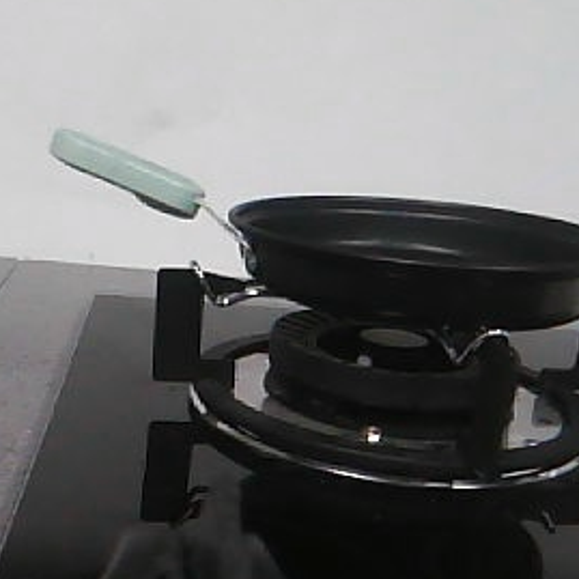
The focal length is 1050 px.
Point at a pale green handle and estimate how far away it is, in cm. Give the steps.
Position in the image: (153, 184)
Endpoints: (51, 141), (200, 204)
Apparent size = √((200 - 51)² + (204 - 141)²) = 162 px
Actual size ≈ 5.9 cm
Depth = focal length · actual size / apparent size = 1050 · 5.9 / 162 = 38.2 cm
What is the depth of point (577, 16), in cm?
68.9
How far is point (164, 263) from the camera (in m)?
0.747
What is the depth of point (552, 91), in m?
0.705
